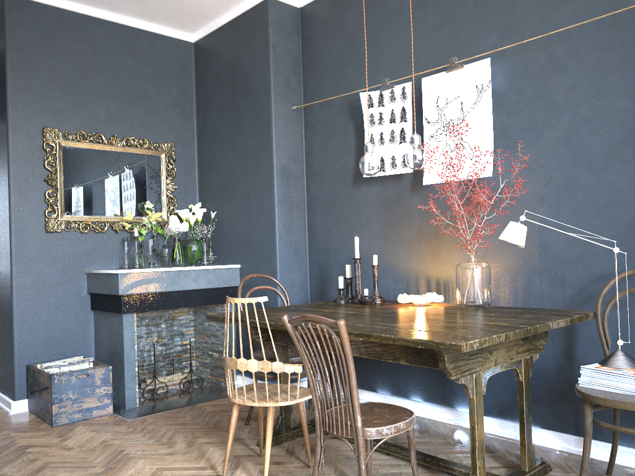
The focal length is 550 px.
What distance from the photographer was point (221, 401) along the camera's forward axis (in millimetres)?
3946

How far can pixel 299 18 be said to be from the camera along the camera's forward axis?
4265mm

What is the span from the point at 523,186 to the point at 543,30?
0.81m

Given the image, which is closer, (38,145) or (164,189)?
(38,145)

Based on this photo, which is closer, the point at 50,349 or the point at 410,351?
the point at 410,351

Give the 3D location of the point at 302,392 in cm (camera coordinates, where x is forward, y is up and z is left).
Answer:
(262, -69, 7)

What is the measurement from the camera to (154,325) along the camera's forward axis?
177 inches

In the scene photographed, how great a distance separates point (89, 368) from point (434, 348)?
268 centimetres

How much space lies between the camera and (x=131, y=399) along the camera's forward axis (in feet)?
12.6

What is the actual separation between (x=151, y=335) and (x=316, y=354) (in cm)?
283

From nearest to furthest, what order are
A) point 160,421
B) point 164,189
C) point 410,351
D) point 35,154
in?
point 410,351 < point 160,421 < point 35,154 < point 164,189

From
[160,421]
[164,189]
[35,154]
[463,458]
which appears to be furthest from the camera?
[164,189]

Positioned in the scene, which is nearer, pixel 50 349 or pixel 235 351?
pixel 50 349

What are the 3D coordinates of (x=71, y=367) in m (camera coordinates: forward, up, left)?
(3.70, -0.81, 1.65)

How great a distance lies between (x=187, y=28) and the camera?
469 cm

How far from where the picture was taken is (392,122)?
348 centimetres

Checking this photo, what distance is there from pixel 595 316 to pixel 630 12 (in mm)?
1415

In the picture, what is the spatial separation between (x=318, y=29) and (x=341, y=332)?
9.74 ft

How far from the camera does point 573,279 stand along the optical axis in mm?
2753

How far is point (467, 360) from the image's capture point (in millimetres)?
2116

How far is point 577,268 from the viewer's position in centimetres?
274

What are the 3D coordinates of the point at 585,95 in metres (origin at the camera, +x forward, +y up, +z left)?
(2.70, 0.74, -1.31)

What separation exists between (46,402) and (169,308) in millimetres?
987
